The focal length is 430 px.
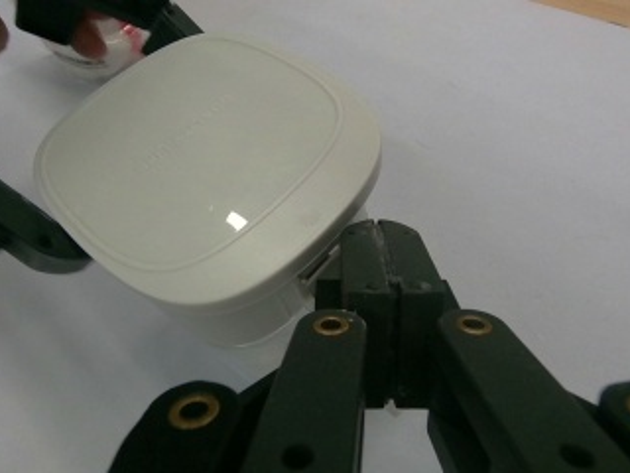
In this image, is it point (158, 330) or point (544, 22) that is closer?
point (158, 330)

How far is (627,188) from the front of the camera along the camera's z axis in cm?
20.4

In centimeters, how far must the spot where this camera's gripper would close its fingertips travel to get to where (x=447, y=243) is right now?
10.9

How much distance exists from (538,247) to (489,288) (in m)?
0.033

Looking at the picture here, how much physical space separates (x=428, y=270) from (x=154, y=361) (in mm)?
164

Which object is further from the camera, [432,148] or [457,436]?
[432,148]

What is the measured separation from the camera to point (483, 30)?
0.940 feet

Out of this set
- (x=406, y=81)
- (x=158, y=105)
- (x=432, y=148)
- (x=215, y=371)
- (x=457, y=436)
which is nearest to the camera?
(x=457, y=436)

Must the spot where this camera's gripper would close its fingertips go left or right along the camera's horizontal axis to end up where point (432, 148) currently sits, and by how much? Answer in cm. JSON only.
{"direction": "right", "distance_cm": 5.1}

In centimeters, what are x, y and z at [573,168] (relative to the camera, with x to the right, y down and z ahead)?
(13.7, -3.6, 21.6)

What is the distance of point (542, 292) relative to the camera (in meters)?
0.186

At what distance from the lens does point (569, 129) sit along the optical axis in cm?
23.0

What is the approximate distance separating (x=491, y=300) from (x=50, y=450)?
206mm

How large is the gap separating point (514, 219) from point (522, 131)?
0.202 ft

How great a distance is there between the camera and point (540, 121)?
9.31 inches

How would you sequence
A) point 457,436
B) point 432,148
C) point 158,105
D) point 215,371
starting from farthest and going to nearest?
point 432,148 > point 215,371 > point 158,105 > point 457,436

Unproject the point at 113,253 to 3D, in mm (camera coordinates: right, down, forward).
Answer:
(-50, 4, 110)

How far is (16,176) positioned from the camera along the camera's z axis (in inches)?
11.59

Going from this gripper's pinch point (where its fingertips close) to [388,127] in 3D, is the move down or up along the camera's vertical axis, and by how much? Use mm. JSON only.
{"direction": "up", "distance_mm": 72}

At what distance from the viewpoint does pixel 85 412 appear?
0.200 m

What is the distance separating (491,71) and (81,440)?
29.8 cm

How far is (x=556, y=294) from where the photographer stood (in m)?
0.184

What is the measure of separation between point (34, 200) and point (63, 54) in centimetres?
11.0

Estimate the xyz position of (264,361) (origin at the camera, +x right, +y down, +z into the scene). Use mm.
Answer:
(-22, 57, 195)

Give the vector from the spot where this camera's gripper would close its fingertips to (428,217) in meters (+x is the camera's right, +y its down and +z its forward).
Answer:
(0.043, -0.016, 0.107)

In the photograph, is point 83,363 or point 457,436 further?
point 83,363

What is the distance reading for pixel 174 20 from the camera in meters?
0.158
